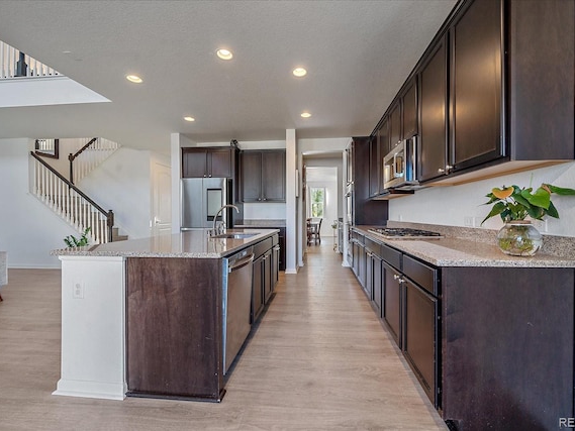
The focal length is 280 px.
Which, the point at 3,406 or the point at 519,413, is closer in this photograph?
the point at 519,413

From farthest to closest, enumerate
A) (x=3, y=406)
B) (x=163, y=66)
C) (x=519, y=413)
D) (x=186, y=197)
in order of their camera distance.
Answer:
(x=186, y=197) → (x=163, y=66) → (x=3, y=406) → (x=519, y=413)

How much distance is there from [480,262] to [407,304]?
0.63 meters

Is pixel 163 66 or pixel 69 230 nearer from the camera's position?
pixel 163 66

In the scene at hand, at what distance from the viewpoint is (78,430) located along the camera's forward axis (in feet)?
4.90

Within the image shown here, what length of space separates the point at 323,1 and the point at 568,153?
1733mm

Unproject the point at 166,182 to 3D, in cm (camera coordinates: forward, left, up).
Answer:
(760, 318, 88)

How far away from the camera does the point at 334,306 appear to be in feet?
10.7

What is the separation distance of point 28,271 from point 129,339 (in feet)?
18.1

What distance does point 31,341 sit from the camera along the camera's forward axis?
253 centimetres

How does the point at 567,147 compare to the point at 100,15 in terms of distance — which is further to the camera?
the point at 100,15

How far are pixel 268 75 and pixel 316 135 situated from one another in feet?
8.34

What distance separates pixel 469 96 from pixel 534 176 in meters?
0.59

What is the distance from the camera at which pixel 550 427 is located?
126 centimetres

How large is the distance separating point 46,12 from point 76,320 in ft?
7.30

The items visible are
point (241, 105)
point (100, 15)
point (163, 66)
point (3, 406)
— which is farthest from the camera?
point (241, 105)

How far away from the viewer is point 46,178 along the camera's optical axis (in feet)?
20.1

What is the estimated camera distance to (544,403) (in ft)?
4.13

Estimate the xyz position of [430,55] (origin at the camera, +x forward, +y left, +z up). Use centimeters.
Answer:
(214, -112, 125)

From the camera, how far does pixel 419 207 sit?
3.33 metres

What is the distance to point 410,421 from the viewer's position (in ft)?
4.82

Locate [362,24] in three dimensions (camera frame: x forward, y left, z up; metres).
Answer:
(2.15, -0.58, 1.48)

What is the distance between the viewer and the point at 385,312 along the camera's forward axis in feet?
7.85
